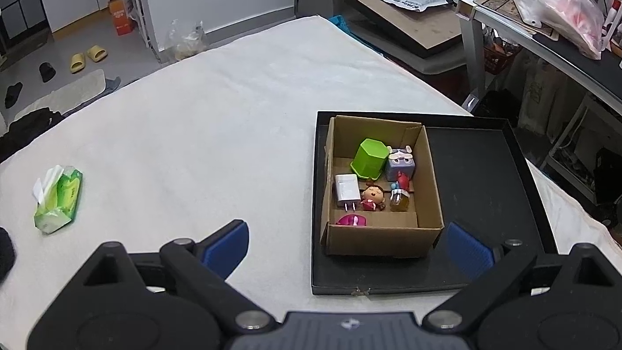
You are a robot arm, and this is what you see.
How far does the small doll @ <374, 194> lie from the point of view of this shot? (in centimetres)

50.4 centimetres

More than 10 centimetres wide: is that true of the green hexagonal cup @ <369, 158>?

no

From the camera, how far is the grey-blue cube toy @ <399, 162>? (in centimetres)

52.8 centimetres

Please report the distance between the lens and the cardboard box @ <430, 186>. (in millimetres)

462 millimetres

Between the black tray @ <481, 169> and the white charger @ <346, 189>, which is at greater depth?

the black tray

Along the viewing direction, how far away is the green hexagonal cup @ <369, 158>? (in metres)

0.515 metres

